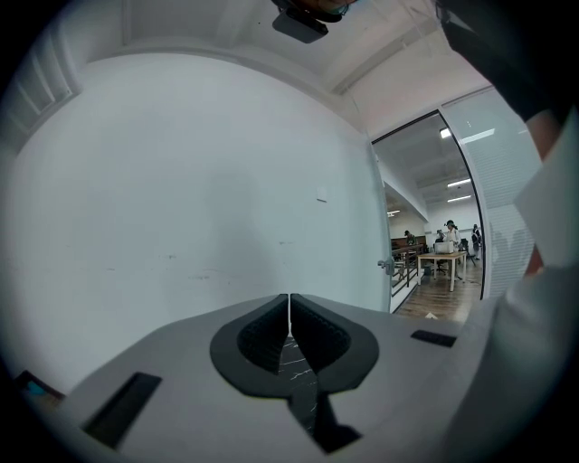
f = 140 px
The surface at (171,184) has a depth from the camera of 0.443 meters.
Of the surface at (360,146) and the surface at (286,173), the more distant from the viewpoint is the surface at (360,146).
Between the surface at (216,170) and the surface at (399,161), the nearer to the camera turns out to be the surface at (216,170).
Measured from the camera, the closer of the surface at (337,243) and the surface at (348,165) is the surface at (337,243).
